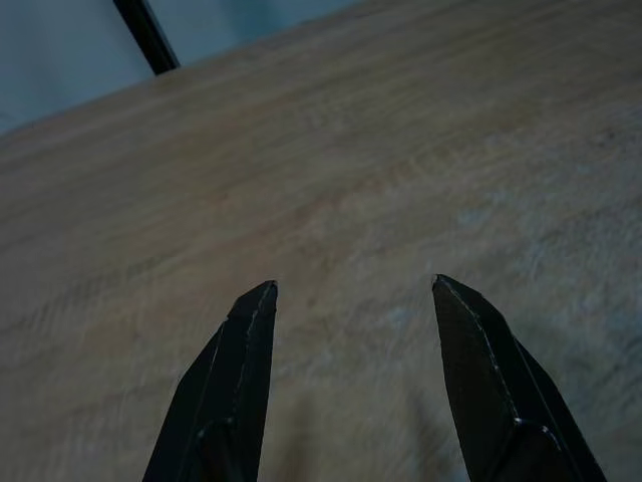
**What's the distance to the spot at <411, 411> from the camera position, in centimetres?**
Maybe 17.1 centimetres.

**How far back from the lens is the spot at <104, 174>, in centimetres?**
I'd estimate 39.2 centimetres.

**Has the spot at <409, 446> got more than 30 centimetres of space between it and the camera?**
No.

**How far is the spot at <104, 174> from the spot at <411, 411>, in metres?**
I'd say 0.357 metres.

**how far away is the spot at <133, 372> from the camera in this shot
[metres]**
That's 0.220 metres.

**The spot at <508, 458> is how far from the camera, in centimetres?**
6.8 centimetres.

